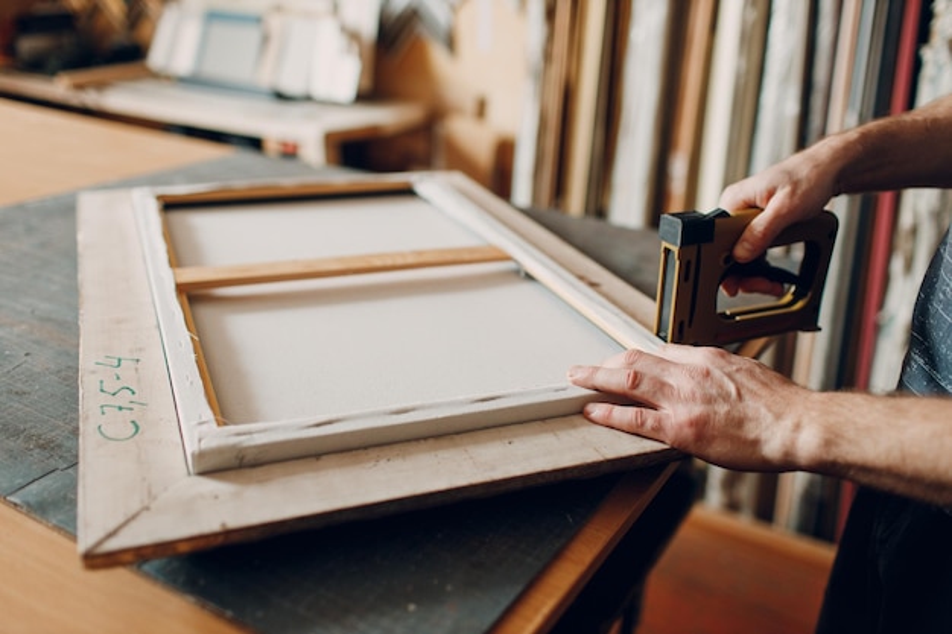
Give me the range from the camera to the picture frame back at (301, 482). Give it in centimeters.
92.8 cm.
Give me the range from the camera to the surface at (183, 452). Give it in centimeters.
95.2 cm.
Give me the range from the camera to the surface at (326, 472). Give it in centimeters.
94.0 cm.
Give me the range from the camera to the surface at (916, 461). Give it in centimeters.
96.5 cm.
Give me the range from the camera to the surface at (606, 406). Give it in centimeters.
102.1 cm.
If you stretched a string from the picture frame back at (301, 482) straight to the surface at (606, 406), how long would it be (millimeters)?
251 mm.
